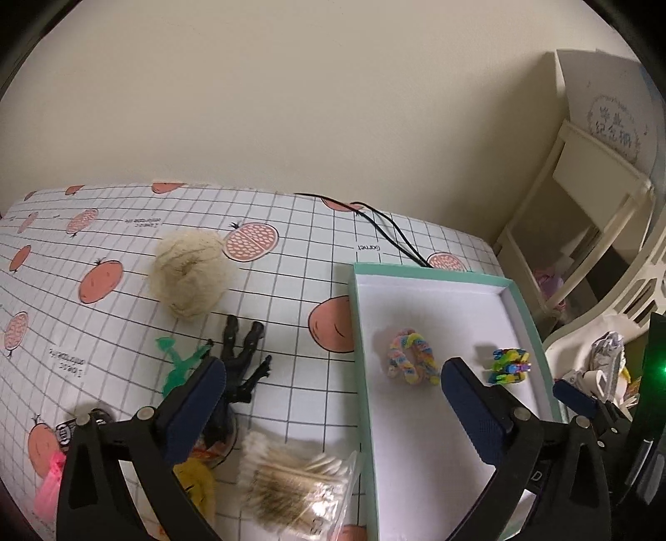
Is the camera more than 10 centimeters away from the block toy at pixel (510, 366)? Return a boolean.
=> True
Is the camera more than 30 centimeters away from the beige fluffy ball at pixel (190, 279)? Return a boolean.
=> False
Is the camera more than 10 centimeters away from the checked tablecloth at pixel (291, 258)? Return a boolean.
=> True
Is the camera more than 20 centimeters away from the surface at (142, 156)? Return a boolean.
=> True
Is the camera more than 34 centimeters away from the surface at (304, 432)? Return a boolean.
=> False
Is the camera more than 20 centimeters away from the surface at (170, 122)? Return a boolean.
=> True
